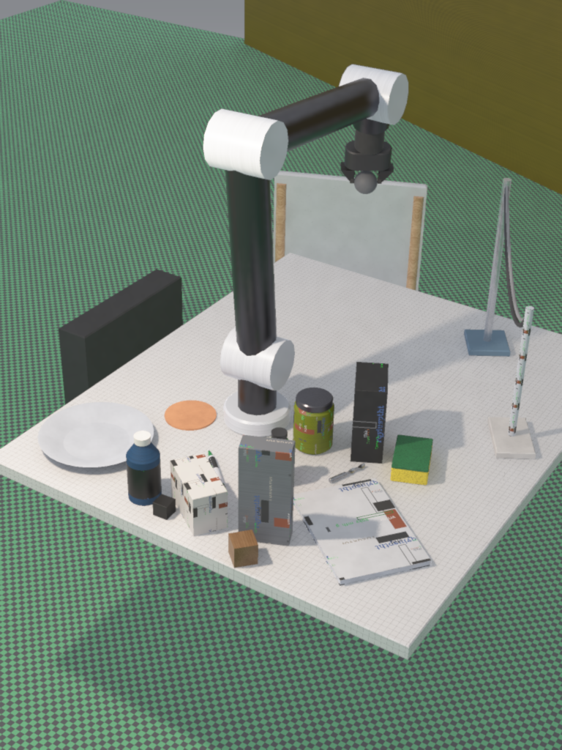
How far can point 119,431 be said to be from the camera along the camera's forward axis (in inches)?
94.64

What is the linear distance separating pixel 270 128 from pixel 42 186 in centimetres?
350.6

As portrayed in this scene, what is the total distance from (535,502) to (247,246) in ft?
5.437

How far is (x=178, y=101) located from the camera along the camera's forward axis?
6.343 meters

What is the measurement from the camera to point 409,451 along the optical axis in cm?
230.8

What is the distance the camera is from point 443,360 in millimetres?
2664

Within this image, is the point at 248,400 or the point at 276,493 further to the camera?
the point at 248,400

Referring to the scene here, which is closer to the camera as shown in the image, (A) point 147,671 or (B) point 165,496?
(B) point 165,496

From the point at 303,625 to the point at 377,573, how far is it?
105.7 centimetres

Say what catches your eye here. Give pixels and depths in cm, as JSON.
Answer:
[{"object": "bottle", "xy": [143, 470], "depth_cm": 216.8}, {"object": "ball", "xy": [365, 182], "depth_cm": 260.8}]

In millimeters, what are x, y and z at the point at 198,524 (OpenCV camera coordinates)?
(-144, 260, 2130)

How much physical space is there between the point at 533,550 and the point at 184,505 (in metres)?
1.476

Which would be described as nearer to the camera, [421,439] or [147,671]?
[421,439]

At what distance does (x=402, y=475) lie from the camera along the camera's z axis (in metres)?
2.276

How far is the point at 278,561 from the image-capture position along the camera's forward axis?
6.849 feet

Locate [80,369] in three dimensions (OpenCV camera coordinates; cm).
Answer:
(-58.9, -1.6, 358.0)

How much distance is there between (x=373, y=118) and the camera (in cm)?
245.1

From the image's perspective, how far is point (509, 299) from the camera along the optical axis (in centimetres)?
243.7
